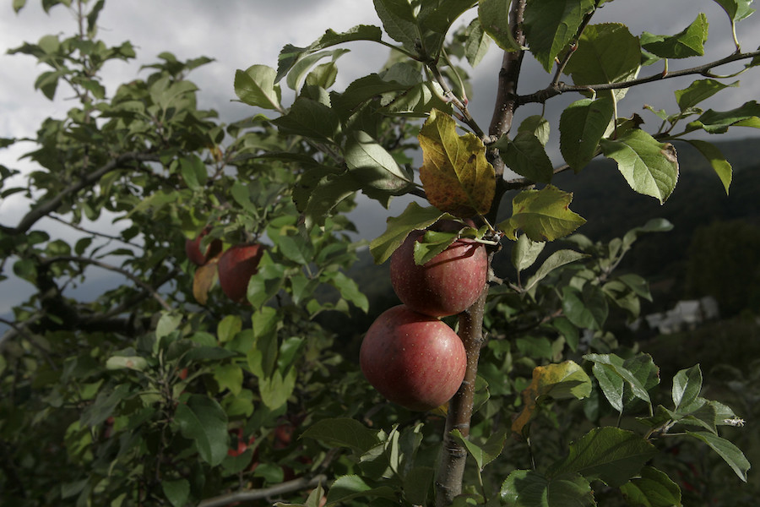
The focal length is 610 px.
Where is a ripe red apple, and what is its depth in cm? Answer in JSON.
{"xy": [413, 358], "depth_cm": 46.5}
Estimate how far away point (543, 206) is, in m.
0.399
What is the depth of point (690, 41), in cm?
39.7
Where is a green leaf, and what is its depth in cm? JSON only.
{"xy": [605, 456], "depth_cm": 40.4}
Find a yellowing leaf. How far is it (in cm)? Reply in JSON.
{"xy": [454, 168], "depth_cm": 40.4}
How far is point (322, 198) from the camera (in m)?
0.453
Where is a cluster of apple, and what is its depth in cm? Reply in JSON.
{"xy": [419, 327], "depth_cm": 47.9}
